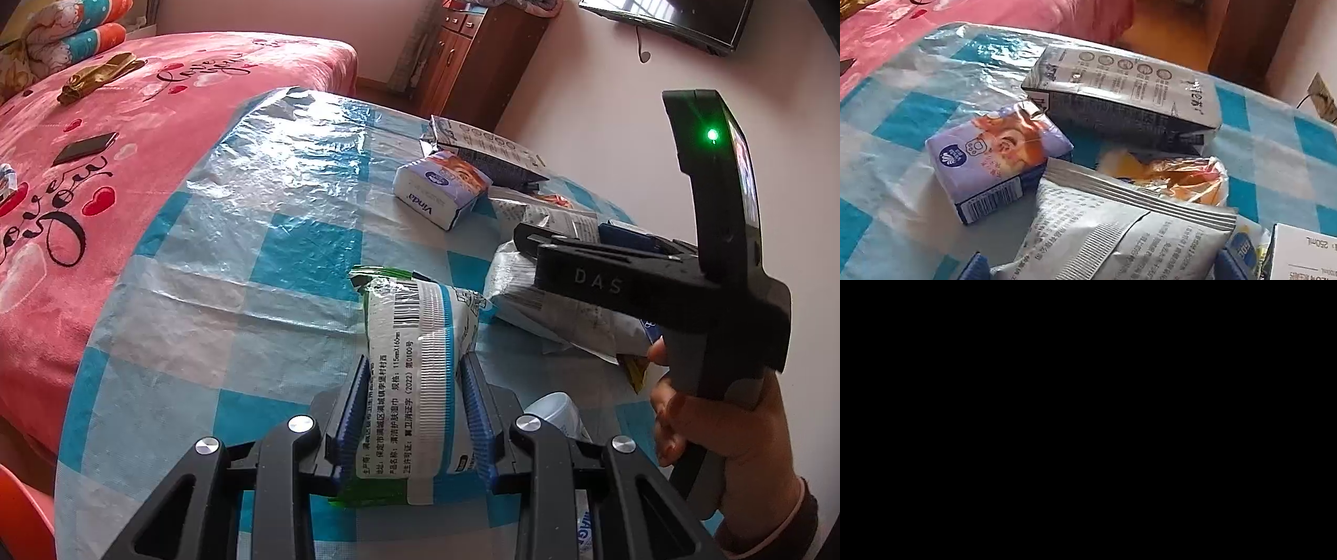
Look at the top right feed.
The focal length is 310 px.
Measure the dark grey pouch located at <1127, 98> for me, longest side.

My estimate is 132 mm.

Of the white box located at <1323, 270> and the dark grey pouch located at <1127, 98>, which sits deeper in the scene?

Probably the dark grey pouch.

I'd like the distance from the camera to the tissue pack located at <996, 159>.

The camera is 156 mm from the tissue pack located at <996, 159>.

Along the viewing direction, how far away is the table located at <1330, 159>?

About 238 mm from the camera.

